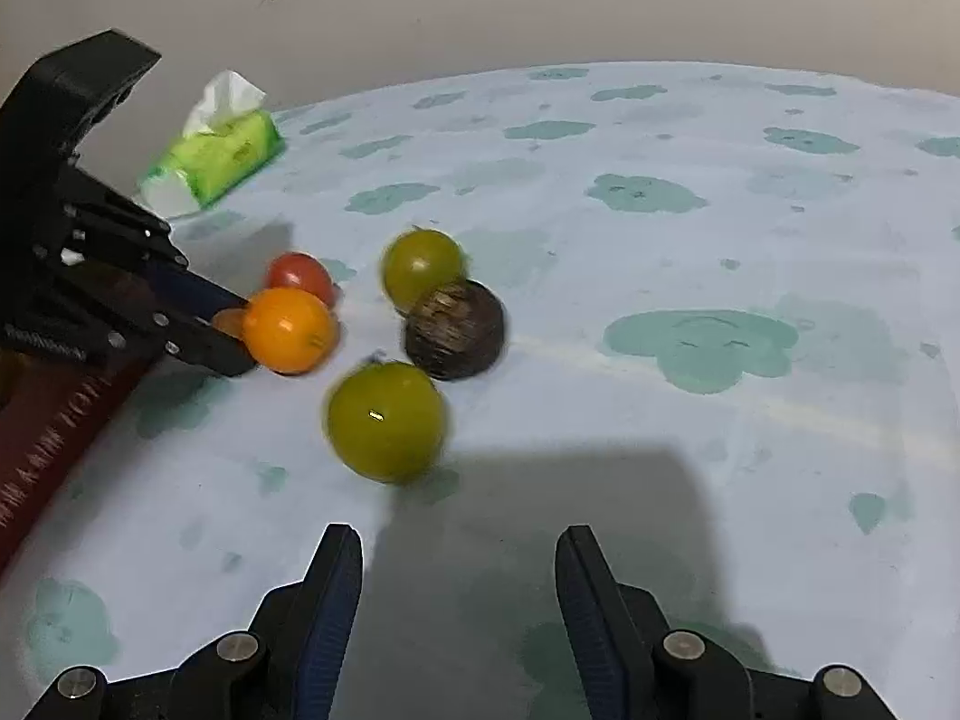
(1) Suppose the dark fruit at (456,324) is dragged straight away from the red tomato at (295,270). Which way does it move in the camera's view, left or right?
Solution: right
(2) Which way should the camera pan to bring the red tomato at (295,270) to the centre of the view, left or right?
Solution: left
